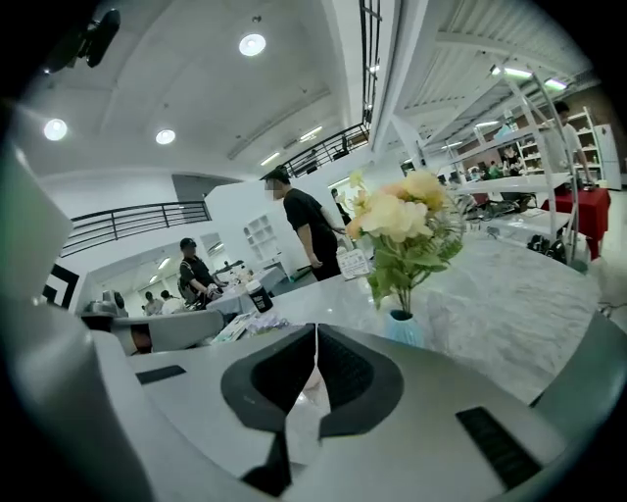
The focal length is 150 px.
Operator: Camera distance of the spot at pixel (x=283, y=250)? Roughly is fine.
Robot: 388 centimetres
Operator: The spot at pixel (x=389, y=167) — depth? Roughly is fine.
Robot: 434 centimetres
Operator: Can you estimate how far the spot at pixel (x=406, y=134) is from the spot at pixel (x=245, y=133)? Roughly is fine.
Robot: 527 centimetres
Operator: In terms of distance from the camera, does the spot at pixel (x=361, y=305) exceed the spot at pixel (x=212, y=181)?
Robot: no
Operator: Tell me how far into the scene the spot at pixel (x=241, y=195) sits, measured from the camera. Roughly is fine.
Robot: 381 centimetres
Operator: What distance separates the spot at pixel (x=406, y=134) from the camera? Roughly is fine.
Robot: 194 centimetres
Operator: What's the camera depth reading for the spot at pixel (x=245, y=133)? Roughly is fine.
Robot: 421 centimetres
